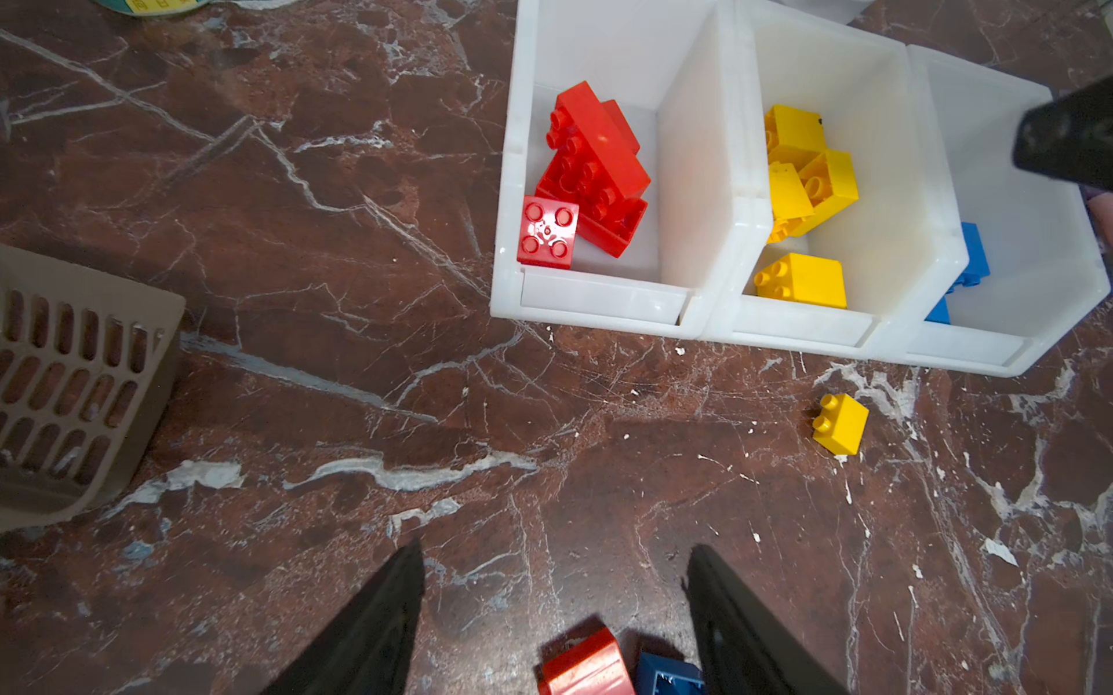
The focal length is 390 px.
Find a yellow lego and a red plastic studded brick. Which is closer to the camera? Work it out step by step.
Yellow lego: pixel (840, 423), depth ≈ 24.9 cm
Red plastic studded brick: pixel (546, 240), depth ≈ 21.6 cm
Comparison: 21.6 < 24.9
Closer: red plastic studded brick
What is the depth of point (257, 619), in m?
0.181
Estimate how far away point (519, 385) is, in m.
0.230
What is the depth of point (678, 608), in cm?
21.9
